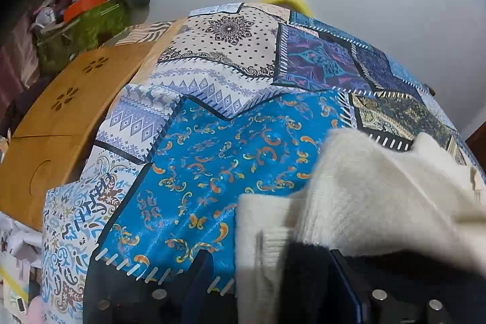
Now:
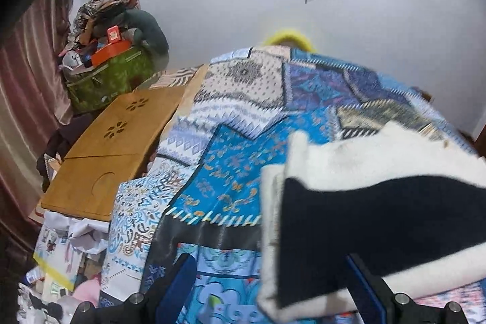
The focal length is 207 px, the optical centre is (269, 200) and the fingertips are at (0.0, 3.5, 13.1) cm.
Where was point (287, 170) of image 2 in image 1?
[299, 226]
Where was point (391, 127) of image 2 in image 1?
[425, 143]
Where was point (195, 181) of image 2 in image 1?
[136, 196]
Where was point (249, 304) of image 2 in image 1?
out of view
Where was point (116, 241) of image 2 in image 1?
[46, 288]
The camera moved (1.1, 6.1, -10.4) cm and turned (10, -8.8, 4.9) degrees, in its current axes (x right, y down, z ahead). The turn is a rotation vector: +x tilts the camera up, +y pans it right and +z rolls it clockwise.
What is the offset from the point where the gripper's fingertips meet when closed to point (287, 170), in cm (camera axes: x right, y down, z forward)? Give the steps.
Match in image 1: (299, 226)
Lens distortion: small
With the camera's turn undone = (299, 226) rotated by (-10, 8.8, -4.9) degrees = (338, 261)
Shift in y = 261 − 170 = 91 px
Pixels from centre = 261 − 200 = 61 px
Depth = (focal length × move down − pixels from centre × move ahead) / shift = (207 × 6.1 − 61 × (-10.4)) / 91 = (1262.7 − (-634.4)) / 91 = 1897.1 / 91 = 20.8 cm
Right of the camera = (x − centre x) × depth / focal length = (287 − 269) × 20.8 / 207 = 1.8 cm
Down from the camera = (y − centre y) × depth / focal length = (170 − 200) × 20.8 / 207 = -3.0 cm
Offset = (right, down, depth) − fingertips = (1.8, -3.0, 20.8) − (0.0, 3.5, 13.1) = (1.8, -6.5, 7.7) cm
Between the fingers? no
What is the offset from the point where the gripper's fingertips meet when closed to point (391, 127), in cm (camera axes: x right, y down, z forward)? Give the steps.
Match in image 1: (425, 143)
Lens distortion: too large to triangulate
Estimated depth ≈ 25.7 cm
Right of the camera ≈ 18.2 cm
Down from the camera ≈ -11.0 cm
Offset = (right, down, depth) − fingertips = (18.2, -11.0, 25.7) − (0.0, 3.5, 13.1) = (18.2, -14.5, 12.6) cm
Between the fingers? no
